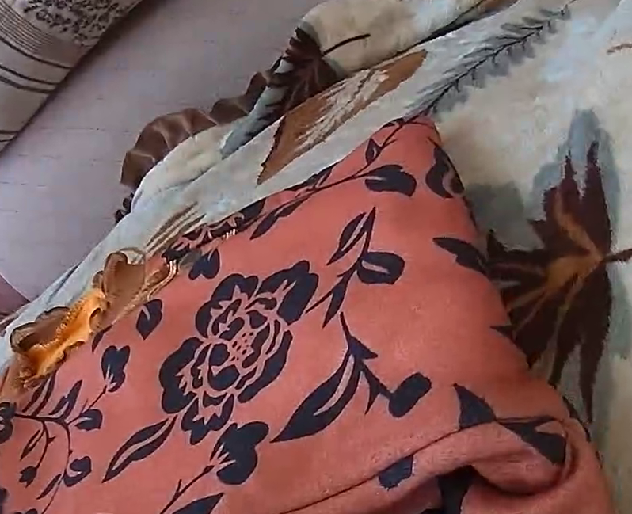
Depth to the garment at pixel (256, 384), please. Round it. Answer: 13 cm or so.
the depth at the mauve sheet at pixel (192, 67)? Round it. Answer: 44 cm.
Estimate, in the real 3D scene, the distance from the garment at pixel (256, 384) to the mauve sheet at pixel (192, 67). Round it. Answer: Estimated: 40 cm.
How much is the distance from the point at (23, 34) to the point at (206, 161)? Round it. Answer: Somewhere around 23 cm.
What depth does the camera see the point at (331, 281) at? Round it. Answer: The camera is 14 cm from the point at (331, 281).
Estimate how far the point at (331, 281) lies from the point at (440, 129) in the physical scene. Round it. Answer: My estimate is 12 cm.
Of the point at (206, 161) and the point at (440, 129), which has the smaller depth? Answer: That would be the point at (440, 129).
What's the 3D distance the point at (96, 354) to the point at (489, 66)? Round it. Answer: It's about 26 cm.
